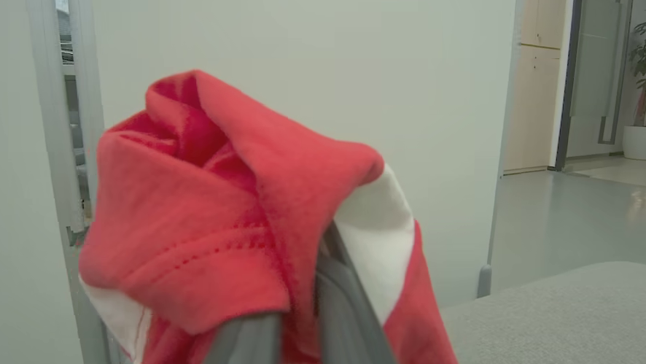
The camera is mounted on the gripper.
Is the point at (x=583, y=28) at less than 610 centimetres from the camera? True or false? Answer: True
What's the depth to the point at (x=332, y=76) (cm)? Roughly is fine. Answer in a sentence. Answer: Measured from the camera, the point at (x=332, y=76) is 73 centimetres away.
Camera distance of the point at (x=529, y=68) (cm)? Roughly is fine. Answer in a sentence. Answer: Judging by eye, the point at (x=529, y=68) is 349 centimetres from the camera.
If I'm looking through this camera, how far away is the point at (x=488, y=354) (cm)? Roughly is fine. Answer in a sentence. Answer: The distance between the lens and the point at (x=488, y=354) is 48 centimetres.
Tell me how far into the scene the point at (x=40, y=357) sits, measured from the camera. [cm] Roughly is fine. Answer in a sentence. Answer: The image puts the point at (x=40, y=357) at a depth of 56 centimetres.
The point at (x=488, y=354) and the point at (x=40, y=357): distance (cm)? Roughly is fine. Answer in a sentence. Answer: The point at (x=488, y=354) and the point at (x=40, y=357) sit about 71 centimetres from each other.
